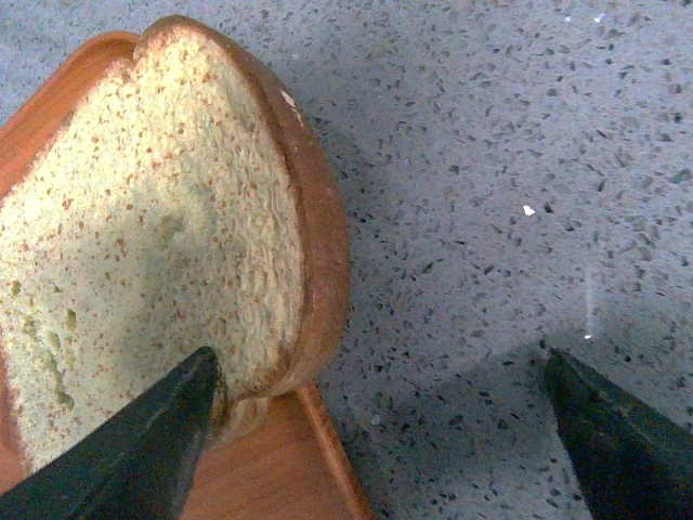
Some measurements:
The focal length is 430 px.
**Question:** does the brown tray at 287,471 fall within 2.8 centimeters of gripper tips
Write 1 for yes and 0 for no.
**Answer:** 0

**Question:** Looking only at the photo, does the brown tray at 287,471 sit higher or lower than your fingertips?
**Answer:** lower

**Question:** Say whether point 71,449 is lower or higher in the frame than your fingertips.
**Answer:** lower

